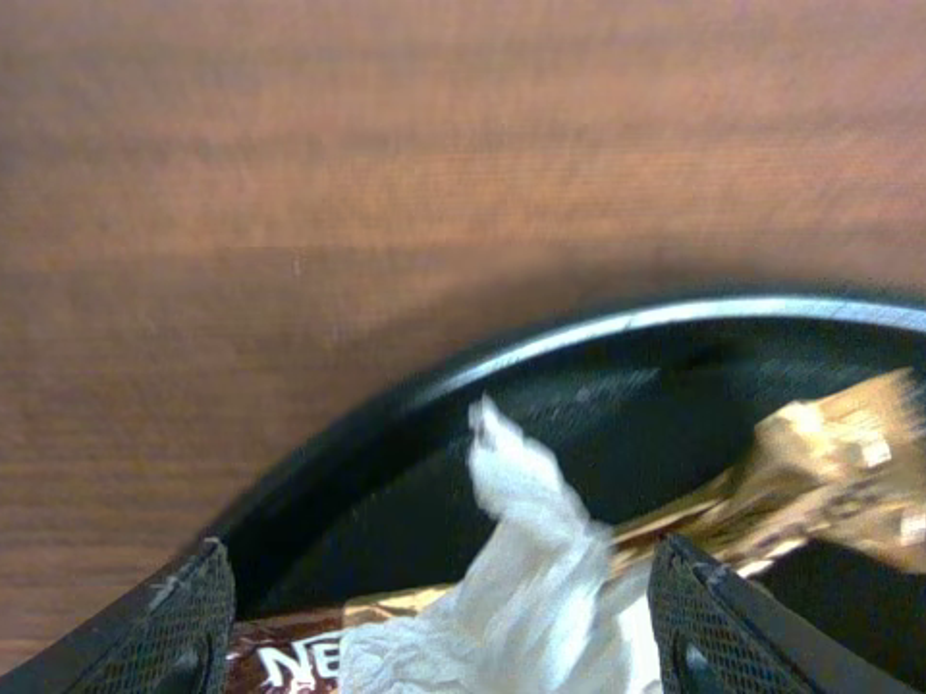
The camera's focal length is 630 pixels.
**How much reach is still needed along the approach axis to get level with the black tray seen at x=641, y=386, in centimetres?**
7.7 cm forward.

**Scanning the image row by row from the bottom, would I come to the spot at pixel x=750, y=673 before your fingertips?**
Yes.

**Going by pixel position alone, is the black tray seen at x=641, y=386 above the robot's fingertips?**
Yes.

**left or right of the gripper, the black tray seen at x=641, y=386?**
right

